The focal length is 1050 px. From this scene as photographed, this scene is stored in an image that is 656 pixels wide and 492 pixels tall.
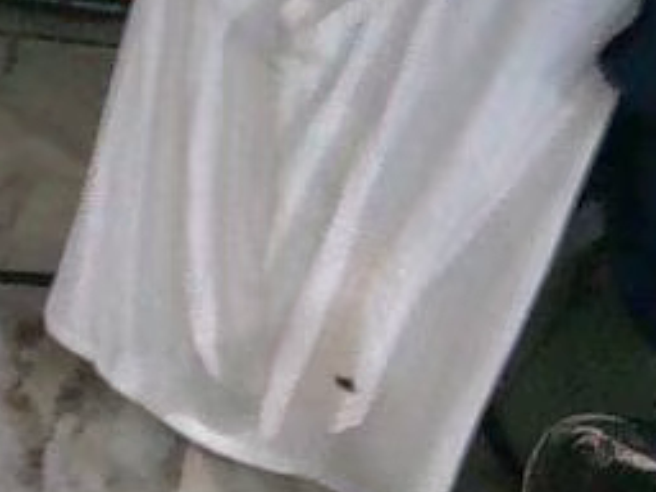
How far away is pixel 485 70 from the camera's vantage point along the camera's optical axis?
0.79 m

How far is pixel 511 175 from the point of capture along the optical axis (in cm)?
82.3

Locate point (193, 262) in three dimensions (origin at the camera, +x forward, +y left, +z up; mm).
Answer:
(946, 121, -15)

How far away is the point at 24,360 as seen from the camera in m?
1.19

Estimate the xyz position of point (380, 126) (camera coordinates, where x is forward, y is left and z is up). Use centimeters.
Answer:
(81.6, -3.6, 8.7)

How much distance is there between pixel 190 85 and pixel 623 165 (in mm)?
345

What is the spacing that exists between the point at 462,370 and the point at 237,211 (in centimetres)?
23.4

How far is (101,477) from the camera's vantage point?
109.6 cm

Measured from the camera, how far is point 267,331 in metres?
0.93

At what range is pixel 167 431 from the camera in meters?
1.19

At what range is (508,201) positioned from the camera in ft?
2.74

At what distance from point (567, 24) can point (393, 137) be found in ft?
0.46

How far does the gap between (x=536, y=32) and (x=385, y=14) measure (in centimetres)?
10.4

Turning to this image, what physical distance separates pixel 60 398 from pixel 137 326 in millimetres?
189

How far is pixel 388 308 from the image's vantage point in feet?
2.87

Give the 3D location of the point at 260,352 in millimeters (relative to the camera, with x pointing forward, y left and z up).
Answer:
(948, 61, -96)

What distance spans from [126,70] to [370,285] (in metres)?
0.28

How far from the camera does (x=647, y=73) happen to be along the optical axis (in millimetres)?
770
